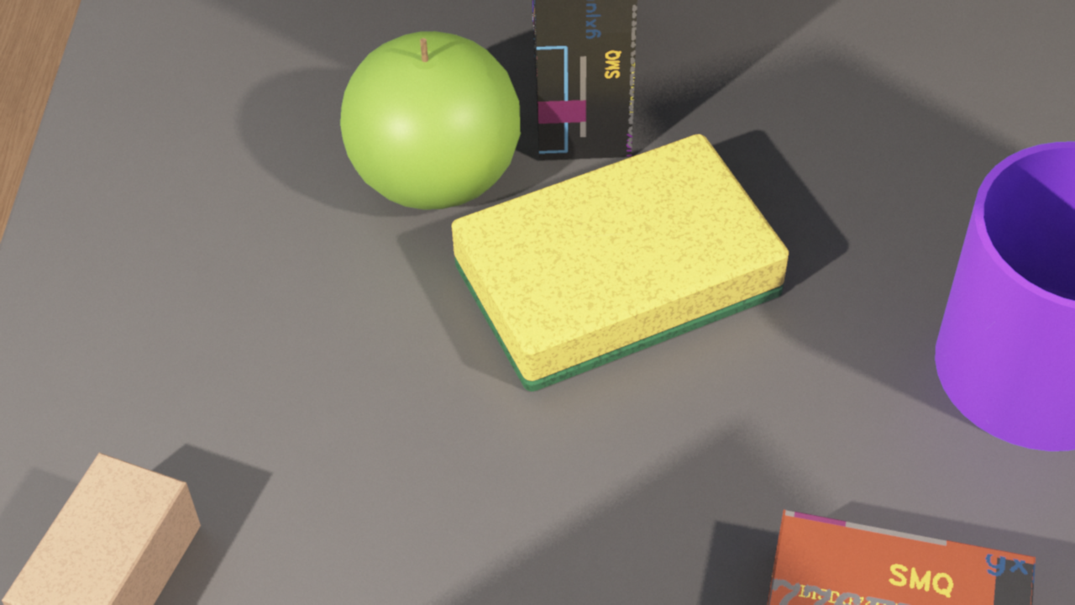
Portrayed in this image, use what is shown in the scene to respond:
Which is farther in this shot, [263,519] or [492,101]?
[492,101]

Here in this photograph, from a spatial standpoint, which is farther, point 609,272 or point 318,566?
point 609,272

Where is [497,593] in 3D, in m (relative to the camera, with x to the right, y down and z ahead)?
(-0.014, 0.100, 0.585)

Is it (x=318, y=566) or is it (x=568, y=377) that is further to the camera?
(x=568, y=377)

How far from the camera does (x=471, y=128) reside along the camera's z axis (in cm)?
65.0

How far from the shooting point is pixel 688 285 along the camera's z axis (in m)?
0.63

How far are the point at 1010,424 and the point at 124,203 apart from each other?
360mm

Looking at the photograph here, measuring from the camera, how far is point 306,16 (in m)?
0.77

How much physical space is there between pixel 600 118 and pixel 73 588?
0.916 ft

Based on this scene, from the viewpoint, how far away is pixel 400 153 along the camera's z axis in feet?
2.13

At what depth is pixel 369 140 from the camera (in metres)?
0.65

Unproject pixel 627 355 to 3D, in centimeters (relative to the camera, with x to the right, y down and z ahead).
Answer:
(3.4, 2.0, 64.6)

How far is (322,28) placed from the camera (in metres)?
0.76

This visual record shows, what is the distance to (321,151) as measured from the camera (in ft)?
2.35

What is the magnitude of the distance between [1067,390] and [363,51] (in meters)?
0.34

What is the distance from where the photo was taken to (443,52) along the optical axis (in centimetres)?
65.8

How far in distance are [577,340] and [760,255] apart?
78mm
